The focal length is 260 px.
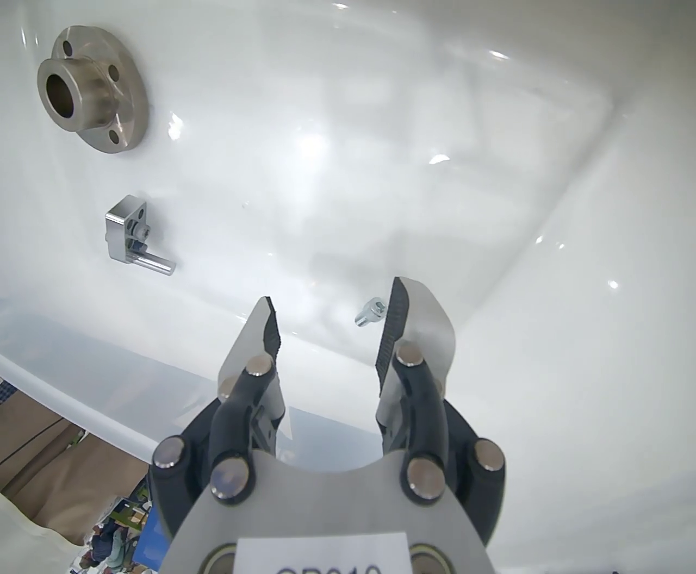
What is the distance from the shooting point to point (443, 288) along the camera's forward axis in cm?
14.0

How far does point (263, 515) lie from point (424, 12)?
0.484 ft

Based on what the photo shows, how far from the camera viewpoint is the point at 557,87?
8.1 cm

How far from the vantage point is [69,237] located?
0.666 feet

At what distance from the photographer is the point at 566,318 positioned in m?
0.13

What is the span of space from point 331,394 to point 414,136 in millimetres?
200

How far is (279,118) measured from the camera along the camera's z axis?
0.376ft

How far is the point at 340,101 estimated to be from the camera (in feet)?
0.34

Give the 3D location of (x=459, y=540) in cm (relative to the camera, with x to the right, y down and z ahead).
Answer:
(2.3, 4.9, 4.7)

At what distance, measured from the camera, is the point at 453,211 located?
11.7 cm

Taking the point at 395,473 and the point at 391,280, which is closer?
the point at 395,473

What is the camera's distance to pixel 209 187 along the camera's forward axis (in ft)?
0.48

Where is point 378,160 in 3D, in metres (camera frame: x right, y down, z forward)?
(0.016, -0.054, 0.114)

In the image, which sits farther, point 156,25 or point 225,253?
point 225,253

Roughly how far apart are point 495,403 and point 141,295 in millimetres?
292

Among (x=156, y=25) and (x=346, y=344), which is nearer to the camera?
(x=156, y=25)

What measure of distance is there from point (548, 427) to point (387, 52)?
0.24 meters

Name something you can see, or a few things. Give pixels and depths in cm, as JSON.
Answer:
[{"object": "small silver bolt", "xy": [372, 311], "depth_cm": 15.5}, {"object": "square metal bracket", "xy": [133, 236], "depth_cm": 15.9}]
